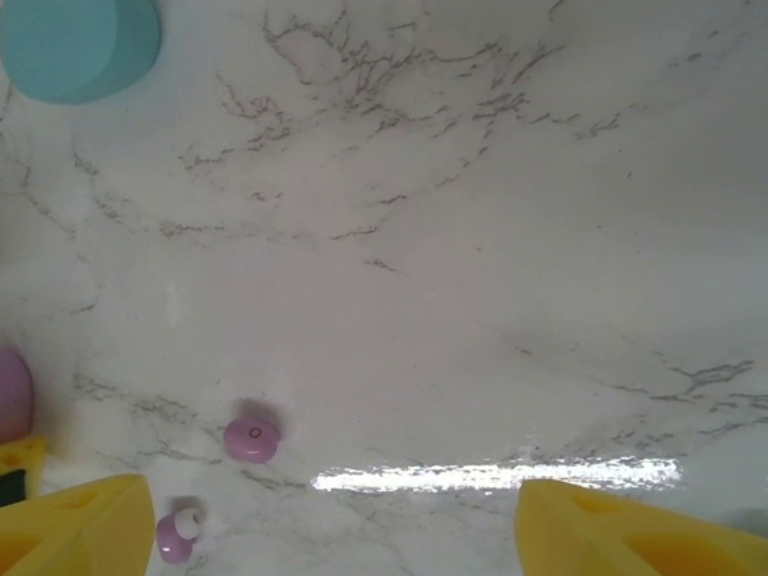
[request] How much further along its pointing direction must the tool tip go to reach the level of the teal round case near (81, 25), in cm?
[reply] 12.7 cm
